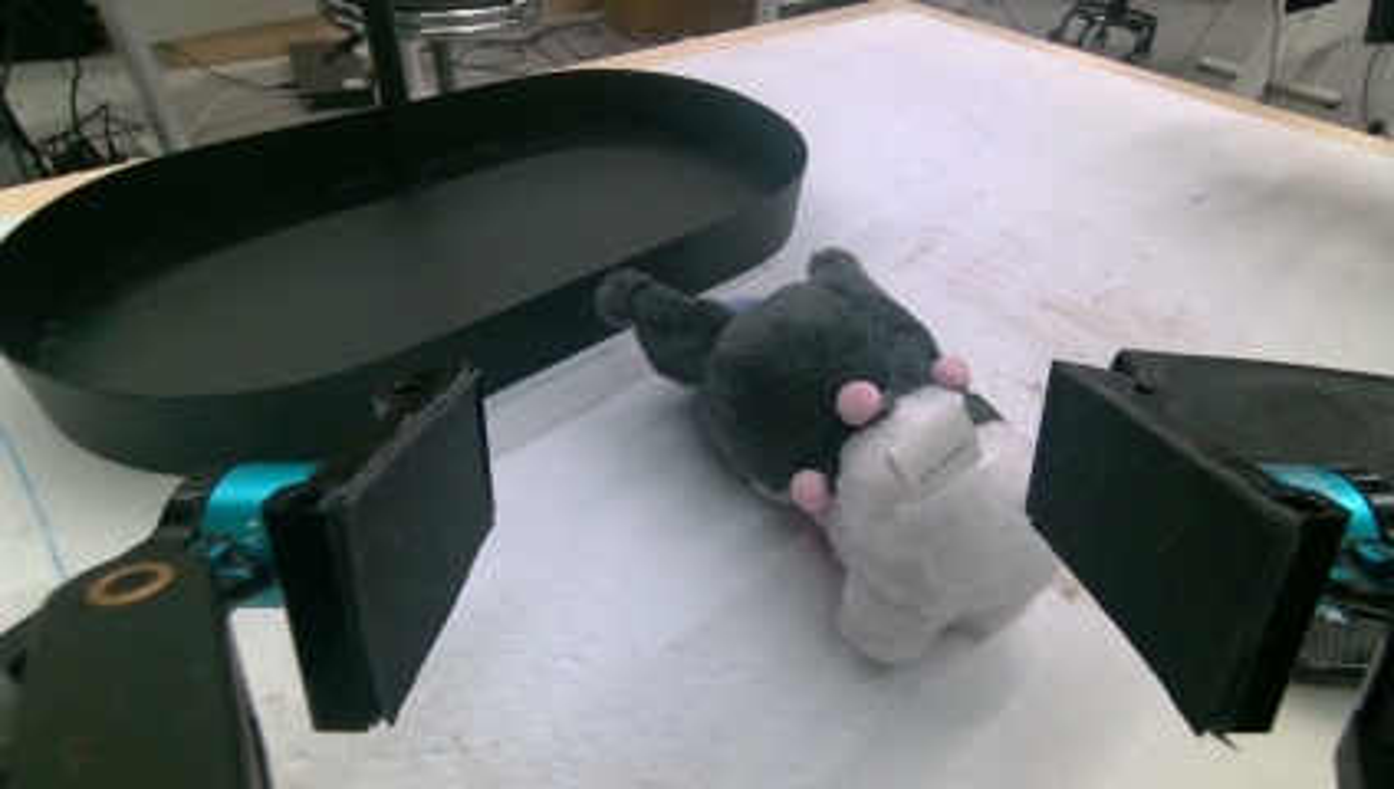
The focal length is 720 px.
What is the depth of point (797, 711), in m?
0.157
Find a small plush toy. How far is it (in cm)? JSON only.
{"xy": [843, 419], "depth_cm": 16.5}
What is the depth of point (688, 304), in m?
0.204
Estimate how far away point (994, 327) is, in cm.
27.4
